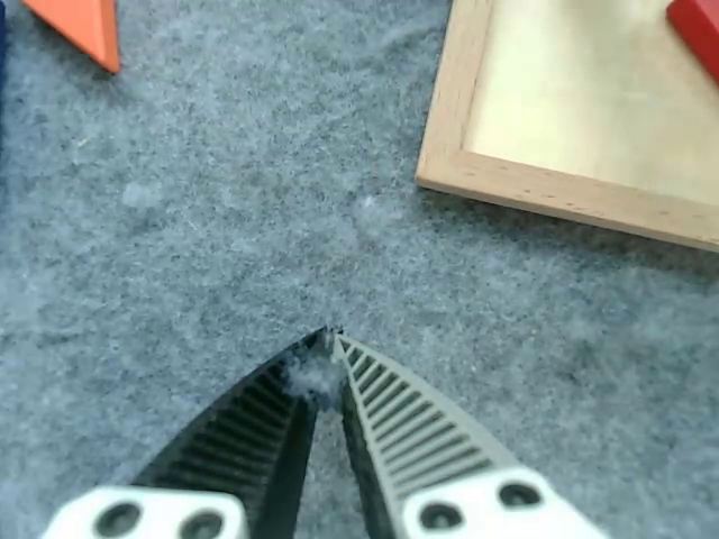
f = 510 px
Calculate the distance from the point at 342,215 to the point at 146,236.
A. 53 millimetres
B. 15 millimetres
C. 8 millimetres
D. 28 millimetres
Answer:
A
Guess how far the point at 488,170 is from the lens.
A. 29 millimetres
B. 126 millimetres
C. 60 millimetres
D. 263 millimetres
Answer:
B
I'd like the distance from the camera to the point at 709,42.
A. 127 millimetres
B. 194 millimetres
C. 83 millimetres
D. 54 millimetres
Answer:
A
